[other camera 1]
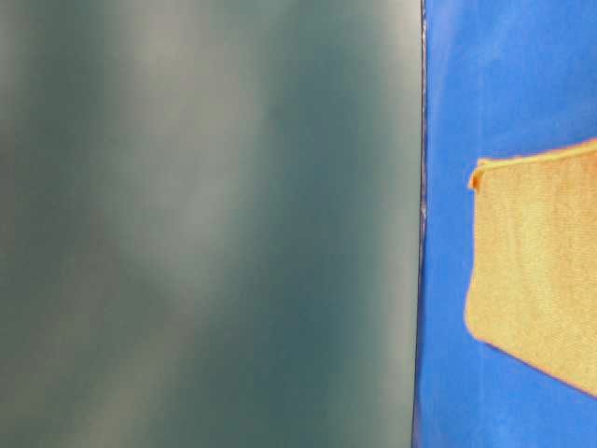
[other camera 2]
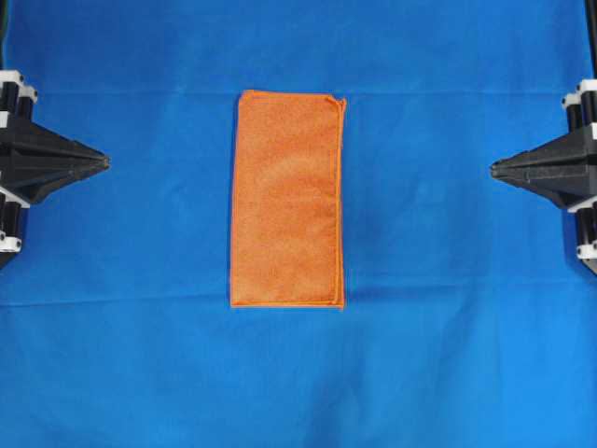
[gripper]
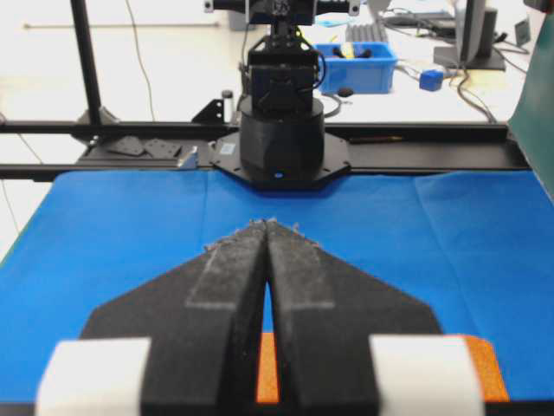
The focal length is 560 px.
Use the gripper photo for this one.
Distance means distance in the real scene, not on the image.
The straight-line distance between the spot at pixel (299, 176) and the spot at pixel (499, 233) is 26 cm.
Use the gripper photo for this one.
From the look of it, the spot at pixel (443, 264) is 63 cm from the camera.
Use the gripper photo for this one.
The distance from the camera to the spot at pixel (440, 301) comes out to 58 cm.
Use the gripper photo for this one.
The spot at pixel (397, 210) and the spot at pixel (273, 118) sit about 20 cm from each other.
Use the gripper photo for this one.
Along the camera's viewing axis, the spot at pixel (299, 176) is 76 cm out.
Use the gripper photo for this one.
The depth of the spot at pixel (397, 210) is 73 cm.
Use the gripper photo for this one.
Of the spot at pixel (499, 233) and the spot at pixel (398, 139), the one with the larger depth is the spot at pixel (398, 139).
